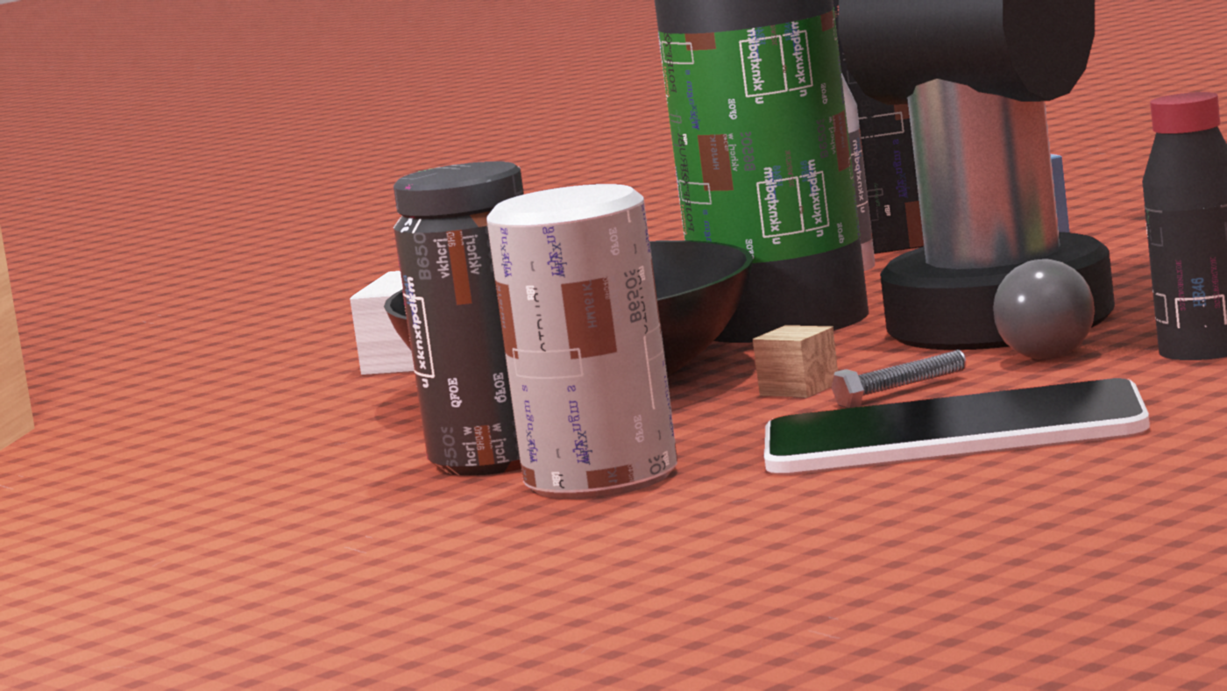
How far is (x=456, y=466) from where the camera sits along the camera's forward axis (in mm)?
1451

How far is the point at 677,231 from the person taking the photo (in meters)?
1.99

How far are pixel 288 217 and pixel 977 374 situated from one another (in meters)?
0.82

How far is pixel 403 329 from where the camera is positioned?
5.132 ft

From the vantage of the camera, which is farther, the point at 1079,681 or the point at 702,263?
the point at 702,263

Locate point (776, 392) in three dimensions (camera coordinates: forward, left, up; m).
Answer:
(1.529, -0.075, -0.021)

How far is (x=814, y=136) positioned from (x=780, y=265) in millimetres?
65

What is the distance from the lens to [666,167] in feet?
7.33

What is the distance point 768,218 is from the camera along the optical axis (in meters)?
1.64

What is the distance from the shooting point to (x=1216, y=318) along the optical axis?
58.49 inches

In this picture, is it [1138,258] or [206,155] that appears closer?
[1138,258]

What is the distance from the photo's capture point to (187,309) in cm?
194.5

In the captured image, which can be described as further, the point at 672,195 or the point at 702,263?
the point at 672,195

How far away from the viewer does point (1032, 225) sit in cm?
158.1

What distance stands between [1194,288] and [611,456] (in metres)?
0.29

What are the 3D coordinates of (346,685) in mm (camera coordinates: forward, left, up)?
(1176, 94, -120)

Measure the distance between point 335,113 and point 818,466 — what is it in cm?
142.0
